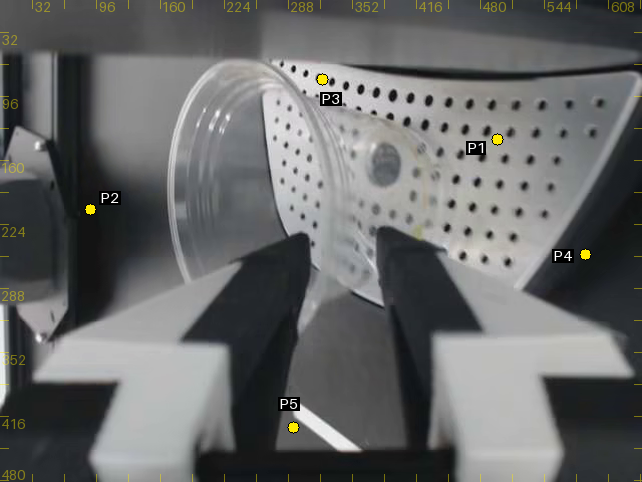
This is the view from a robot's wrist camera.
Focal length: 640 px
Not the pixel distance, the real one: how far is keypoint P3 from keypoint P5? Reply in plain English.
My estimate is 19.3 cm.
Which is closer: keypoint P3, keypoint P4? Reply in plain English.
Keypoint P4 is closer.
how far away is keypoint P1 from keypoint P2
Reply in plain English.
44.2 cm
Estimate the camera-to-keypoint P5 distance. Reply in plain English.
Close to 35.7 cm.
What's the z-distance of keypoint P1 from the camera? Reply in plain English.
The camera is 20.9 cm from keypoint P1.
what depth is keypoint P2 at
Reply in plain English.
That's 56.7 cm.
